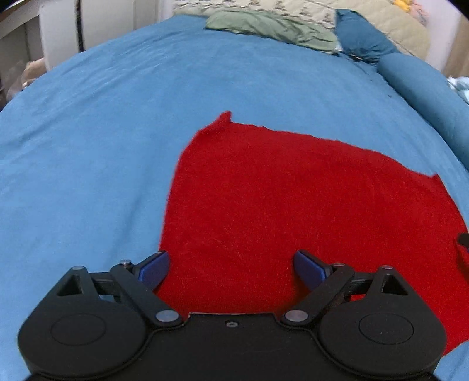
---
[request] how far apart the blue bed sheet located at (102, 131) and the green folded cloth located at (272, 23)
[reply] approx 95 cm
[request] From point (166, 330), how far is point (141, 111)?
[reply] I get 26 cm.
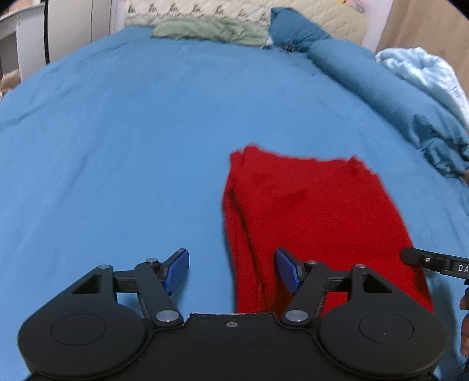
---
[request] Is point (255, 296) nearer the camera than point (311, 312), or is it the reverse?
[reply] Point (311, 312) sits closer.
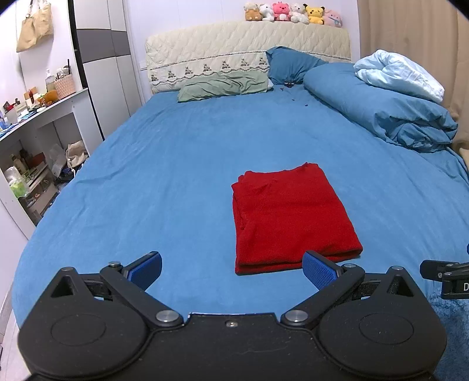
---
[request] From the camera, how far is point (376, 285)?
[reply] 8 cm or so.
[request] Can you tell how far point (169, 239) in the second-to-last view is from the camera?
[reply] Depth: 17 cm.
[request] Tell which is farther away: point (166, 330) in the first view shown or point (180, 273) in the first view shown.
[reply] That's point (180, 273) in the first view shown.
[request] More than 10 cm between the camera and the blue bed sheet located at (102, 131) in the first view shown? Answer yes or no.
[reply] Yes
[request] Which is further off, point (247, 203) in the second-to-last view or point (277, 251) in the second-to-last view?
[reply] Point (247, 203) in the second-to-last view is further away.
